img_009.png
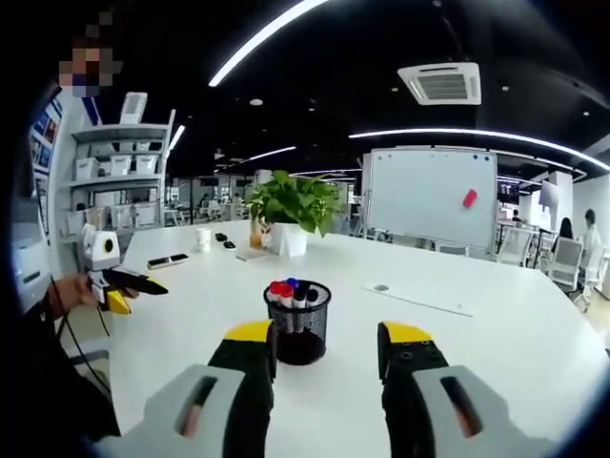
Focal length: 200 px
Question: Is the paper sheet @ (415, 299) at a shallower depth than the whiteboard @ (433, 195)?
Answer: Yes

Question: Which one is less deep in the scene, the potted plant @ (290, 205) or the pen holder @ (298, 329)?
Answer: The pen holder

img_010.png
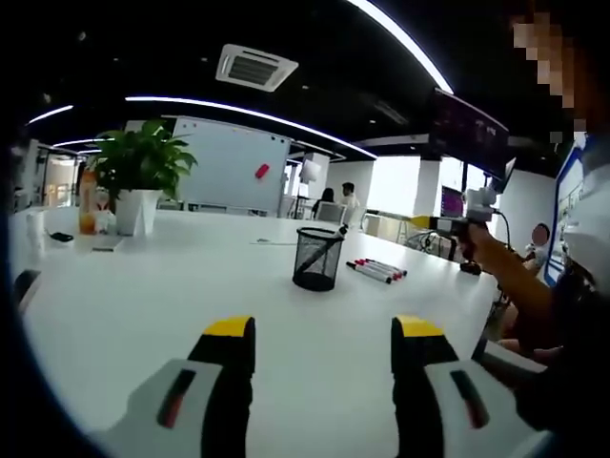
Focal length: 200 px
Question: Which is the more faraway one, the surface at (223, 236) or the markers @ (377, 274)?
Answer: The surface at (223, 236)

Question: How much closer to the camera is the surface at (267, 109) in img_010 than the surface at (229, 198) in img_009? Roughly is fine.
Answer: 1649 mm

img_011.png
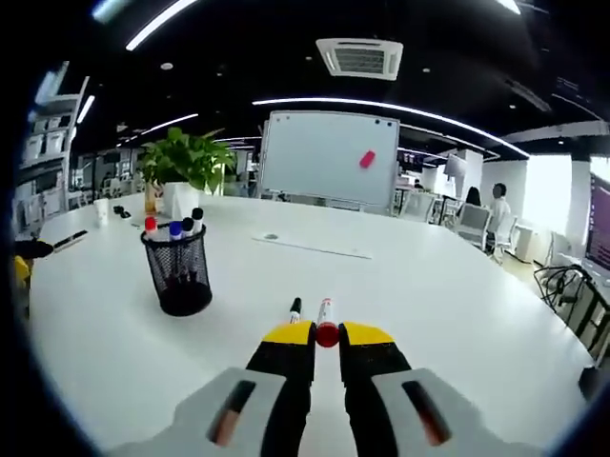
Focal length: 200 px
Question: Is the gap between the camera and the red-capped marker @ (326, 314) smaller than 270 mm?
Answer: Yes

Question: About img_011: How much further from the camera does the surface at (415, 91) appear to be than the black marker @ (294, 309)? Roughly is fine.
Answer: About 2214 mm

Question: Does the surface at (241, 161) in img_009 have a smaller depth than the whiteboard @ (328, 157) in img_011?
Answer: No

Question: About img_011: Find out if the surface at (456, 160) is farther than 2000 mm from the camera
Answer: Yes

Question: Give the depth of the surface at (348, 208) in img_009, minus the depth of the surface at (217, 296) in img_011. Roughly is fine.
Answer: 4577 mm

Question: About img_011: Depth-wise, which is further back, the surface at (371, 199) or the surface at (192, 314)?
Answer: The surface at (371, 199)

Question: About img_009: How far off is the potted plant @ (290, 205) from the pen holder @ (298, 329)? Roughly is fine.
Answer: About 510 mm

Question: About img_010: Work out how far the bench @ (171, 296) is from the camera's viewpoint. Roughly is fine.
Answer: About 224 mm

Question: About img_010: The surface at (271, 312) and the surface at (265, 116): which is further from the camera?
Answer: The surface at (265, 116)

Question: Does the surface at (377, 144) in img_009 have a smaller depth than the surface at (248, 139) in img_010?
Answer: No

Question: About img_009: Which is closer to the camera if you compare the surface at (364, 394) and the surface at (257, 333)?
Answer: The surface at (257, 333)

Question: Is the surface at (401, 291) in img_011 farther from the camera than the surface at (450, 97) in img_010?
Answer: No

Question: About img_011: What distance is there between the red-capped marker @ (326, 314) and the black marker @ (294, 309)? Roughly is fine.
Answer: About 117 mm

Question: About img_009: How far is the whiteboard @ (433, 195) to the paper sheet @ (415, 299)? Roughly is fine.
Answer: About 921 mm

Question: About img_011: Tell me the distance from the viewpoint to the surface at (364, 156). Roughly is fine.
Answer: About 1181 mm

